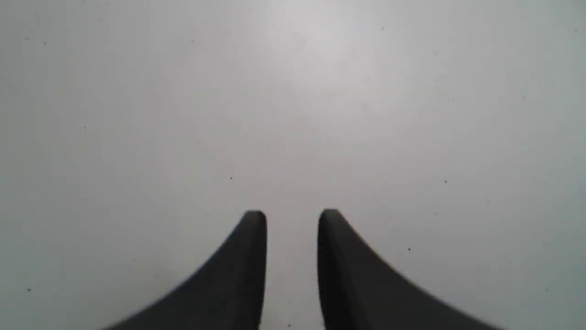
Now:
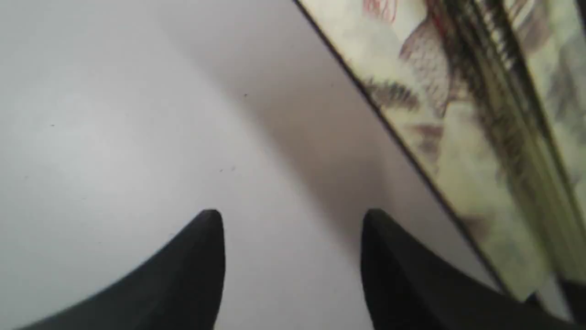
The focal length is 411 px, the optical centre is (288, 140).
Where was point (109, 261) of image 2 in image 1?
[448, 120]
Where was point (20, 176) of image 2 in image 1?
[364, 22]
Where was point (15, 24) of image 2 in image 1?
out of view
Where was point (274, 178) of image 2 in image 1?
out of view
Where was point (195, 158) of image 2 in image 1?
[537, 15]
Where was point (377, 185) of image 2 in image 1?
out of view
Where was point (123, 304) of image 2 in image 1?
on the gripper
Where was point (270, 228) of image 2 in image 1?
out of view
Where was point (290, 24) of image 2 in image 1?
out of view
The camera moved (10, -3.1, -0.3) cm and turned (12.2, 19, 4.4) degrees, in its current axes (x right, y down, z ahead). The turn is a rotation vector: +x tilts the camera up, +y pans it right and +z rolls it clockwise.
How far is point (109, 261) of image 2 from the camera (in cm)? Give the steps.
Same point in image 1: (448, 120)
Lens distortion: small
Corrected for the turn = (448, 120) rotated by (-12.2, -19, -4.4) degrees = (306, 201)
Shift in x = 306 - 109 = 197 px
Pixels from centre = 306 - 288 = 18 px
Depth = (focal length × move right - pixels from centre × move ahead) / shift = (411 × 10 - 18 × (-0.3)) / 197 = (4110 - (-5.4)) / 197 = 4115.4 / 197 = 20.9 cm
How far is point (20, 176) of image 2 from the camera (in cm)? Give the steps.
Same point in image 1: (364, 22)
Lens distortion: small
Corrected for the turn = (364, 22) rotated by (-12.2, -19, -4.4) degrees = (220, 113)
Shift in x = 220 - 20 = 200 px
Pixels from centre = 220 - 288 = -68 px
Depth = (focal length × move right - pixels from centre × move ahead) / shift = (411 × 10 - (-68) × (-0.3)) / 200 = (4110 - 20.4) / 200 = 4089.6 / 200 = 20.4 cm
